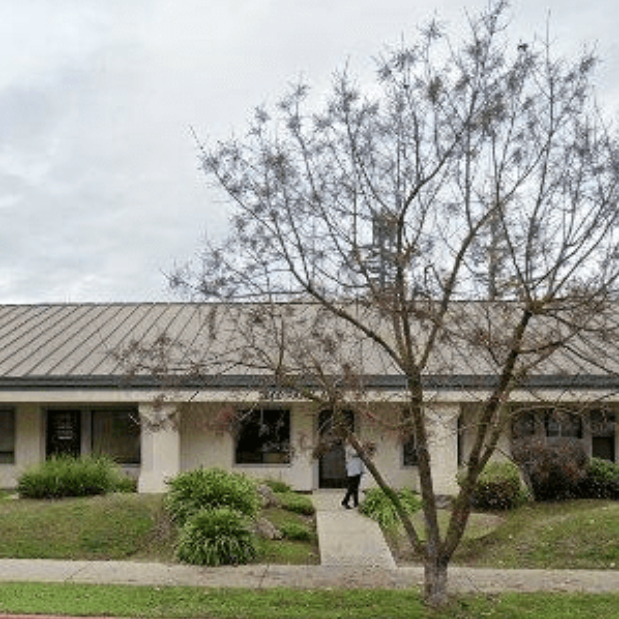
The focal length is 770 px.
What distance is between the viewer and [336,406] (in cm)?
857

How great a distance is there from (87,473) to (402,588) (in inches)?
311

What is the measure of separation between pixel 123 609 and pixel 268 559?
325 cm

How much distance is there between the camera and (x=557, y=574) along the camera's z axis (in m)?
10.00

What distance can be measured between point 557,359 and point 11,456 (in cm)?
1385

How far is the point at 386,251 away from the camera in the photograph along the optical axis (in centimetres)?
865

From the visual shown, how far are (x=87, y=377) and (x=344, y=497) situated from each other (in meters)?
6.58

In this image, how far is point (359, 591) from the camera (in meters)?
8.84

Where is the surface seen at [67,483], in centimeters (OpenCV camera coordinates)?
(-475, 341, 1446)

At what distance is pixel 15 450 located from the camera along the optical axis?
19144mm

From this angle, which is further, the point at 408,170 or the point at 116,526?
the point at 116,526

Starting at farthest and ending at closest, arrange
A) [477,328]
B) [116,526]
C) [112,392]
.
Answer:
1. [112,392]
2. [116,526]
3. [477,328]

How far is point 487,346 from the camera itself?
326 inches

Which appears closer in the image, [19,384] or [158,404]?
[158,404]

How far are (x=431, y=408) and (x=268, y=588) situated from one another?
3.29 metres

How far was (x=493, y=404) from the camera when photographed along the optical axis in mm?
8458

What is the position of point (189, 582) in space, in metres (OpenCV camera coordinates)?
(-1.53, 3.46, 9.25)

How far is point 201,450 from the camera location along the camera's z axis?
1915 centimetres

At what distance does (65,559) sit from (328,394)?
5.20 meters

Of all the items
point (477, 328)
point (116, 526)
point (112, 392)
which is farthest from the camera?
point (112, 392)

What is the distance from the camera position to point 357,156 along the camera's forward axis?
8713 mm

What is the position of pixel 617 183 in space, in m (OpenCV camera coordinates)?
(3.06, -1.20, 8.05)

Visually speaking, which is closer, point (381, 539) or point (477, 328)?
point (477, 328)
